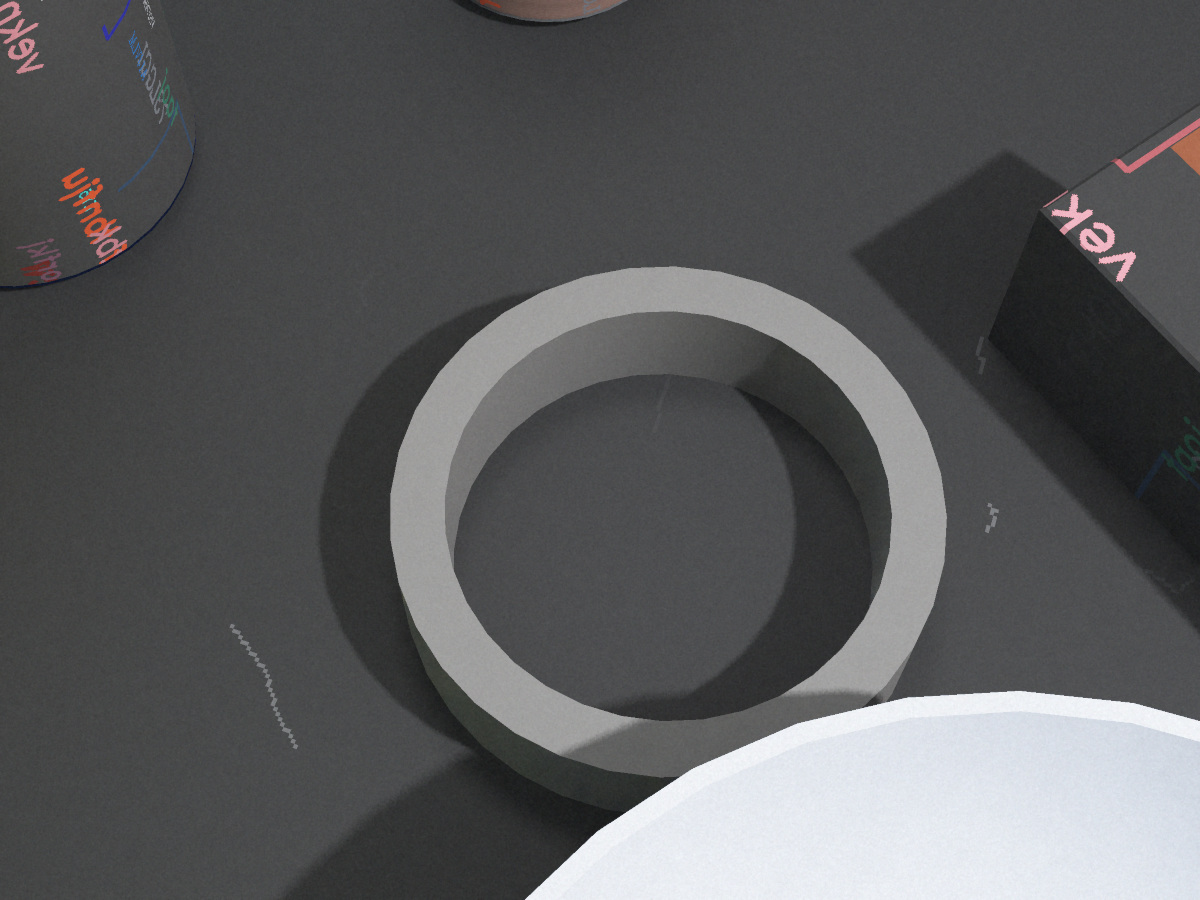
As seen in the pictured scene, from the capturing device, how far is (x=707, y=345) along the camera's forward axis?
0.346 metres

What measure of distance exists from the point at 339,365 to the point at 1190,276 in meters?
0.155

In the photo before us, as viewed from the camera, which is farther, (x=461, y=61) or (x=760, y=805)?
(x=461, y=61)

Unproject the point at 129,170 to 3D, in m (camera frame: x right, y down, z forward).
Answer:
(-0.087, -0.052, 0.348)

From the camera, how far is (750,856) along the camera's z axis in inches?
10.97

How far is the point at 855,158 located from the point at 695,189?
0.109 ft

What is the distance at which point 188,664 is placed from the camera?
1.092 feet

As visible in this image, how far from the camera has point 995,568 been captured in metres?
0.342

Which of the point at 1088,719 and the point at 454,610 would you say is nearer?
the point at 1088,719

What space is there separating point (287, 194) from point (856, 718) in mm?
171

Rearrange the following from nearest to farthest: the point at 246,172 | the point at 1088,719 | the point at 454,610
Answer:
the point at 1088,719 → the point at 454,610 → the point at 246,172

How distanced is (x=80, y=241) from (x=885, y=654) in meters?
0.167

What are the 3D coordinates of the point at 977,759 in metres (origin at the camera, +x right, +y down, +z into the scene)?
(0.055, 0.045, 0.276)

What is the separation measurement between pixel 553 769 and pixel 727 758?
5.3cm

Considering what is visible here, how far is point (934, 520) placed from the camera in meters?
0.320

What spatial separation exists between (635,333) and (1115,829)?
0.399ft

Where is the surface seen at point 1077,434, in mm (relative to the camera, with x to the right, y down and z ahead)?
(90, -3, 354)

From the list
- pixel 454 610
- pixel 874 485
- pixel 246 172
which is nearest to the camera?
pixel 454 610

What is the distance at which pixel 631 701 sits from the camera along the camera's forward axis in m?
0.330

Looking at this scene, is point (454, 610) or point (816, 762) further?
point (454, 610)

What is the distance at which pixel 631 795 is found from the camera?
312 millimetres

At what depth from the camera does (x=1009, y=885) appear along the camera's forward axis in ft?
0.954

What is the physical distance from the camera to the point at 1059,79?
1.275 feet
